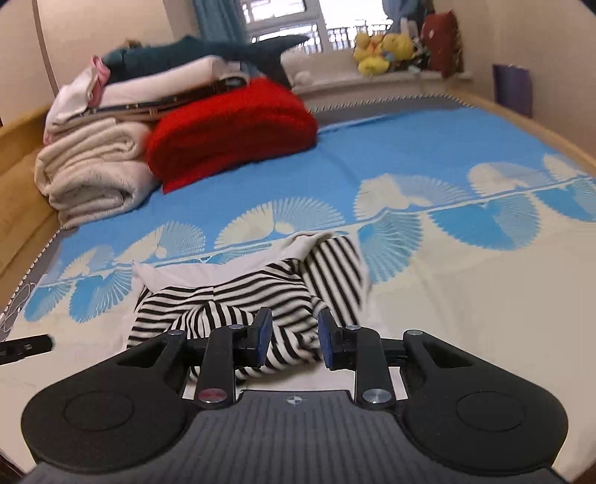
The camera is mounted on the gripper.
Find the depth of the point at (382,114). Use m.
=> 1.038
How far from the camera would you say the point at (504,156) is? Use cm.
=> 61.0
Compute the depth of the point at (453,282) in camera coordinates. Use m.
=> 0.370
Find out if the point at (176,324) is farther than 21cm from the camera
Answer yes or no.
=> yes
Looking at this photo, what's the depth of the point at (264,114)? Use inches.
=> 31.1
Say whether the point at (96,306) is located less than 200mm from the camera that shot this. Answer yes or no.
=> no
